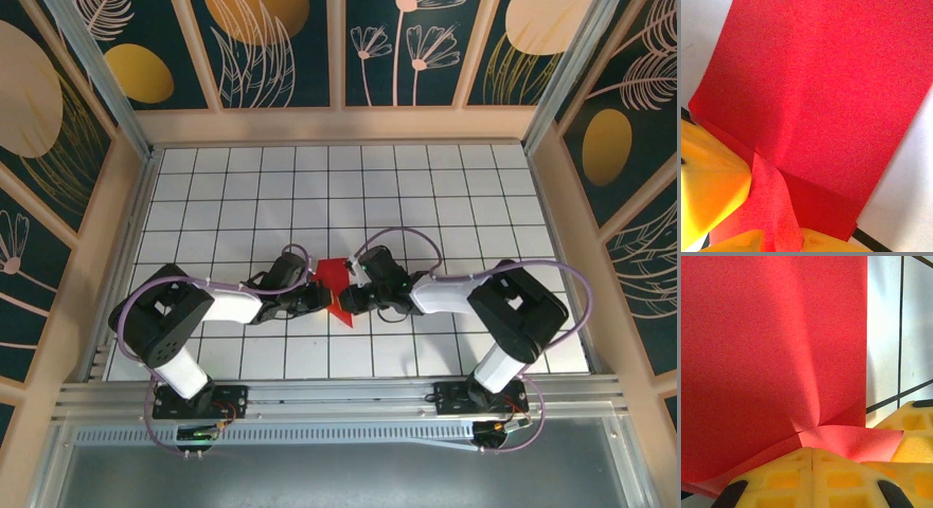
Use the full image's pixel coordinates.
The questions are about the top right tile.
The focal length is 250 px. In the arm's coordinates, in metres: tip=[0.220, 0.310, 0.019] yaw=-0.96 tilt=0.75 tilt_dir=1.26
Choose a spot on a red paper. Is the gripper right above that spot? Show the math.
Red paper: pixel (836, 92)
Where the gripper would land: (785, 239)
Gap right in the image ~ 0.023 m
Gap up in the image ~ 0.056 m
Image right, in the arm's axes = (cos(yaw), sin(yaw)) = (cos(-0.96), sin(-0.96)) = (0.574, -0.819)
Image up, in the arm's axes = (-sin(yaw), cos(yaw)) = (0.819, 0.574)
Move = gap right * image right + gap up * image up = 0.023 * (0.574, -0.819) + 0.056 * (0.819, 0.574) = (0.059, 0.013) m
Goal = tip + move = (0.220, 0.310) + (0.059, 0.013) = (0.279, 0.323) m
Distance to move = sqrt(0.059**2 + 0.013**2) = 0.060 m
Lined up (within 0.02 m)? 0.060 >= 0.02, so no
